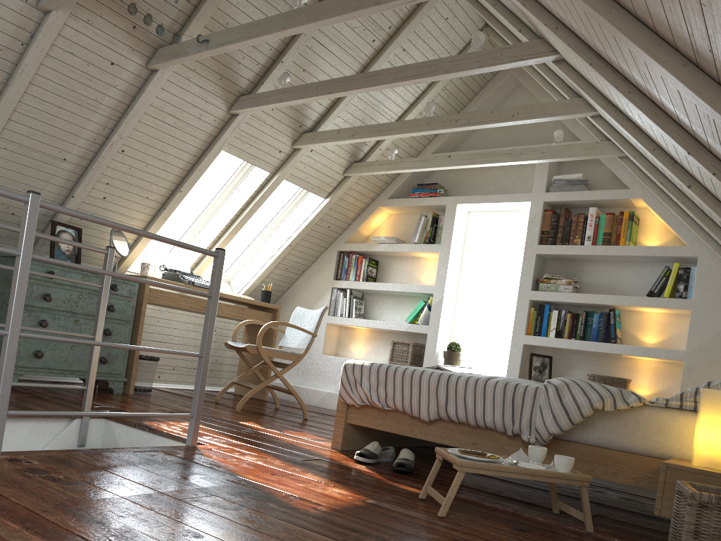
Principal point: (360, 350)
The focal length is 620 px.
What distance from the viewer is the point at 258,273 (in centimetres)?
538

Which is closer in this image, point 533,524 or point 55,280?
point 533,524

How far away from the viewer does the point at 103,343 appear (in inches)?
85.9

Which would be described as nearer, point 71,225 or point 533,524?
point 533,524

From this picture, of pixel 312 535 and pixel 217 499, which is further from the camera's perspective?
pixel 217 499

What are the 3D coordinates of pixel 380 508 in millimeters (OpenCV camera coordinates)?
(63, 495, 1943)

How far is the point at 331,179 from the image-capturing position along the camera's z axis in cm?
486

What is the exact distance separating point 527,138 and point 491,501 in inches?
135

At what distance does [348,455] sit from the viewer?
2.92 metres

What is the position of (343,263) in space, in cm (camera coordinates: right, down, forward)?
(-15, -77, 549)

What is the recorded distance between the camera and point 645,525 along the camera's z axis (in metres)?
2.28

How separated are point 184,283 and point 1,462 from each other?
9.12ft

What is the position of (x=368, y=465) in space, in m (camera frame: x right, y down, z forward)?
(0.04, 0.50, 2.69)

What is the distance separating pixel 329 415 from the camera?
471 cm

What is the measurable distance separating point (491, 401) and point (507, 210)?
2694 millimetres

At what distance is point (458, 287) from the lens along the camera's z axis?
5.01 m

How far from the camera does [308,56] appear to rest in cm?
385

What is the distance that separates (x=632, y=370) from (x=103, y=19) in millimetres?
3760

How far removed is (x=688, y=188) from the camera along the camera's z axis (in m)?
2.36

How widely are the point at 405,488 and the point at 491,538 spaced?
0.59 metres

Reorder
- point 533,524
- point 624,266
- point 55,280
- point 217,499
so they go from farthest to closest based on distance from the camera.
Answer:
point 624,266 → point 55,280 → point 533,524 → point 217,499

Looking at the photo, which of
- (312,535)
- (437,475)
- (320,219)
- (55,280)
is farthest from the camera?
(320,219)

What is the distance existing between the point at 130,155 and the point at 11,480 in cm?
272
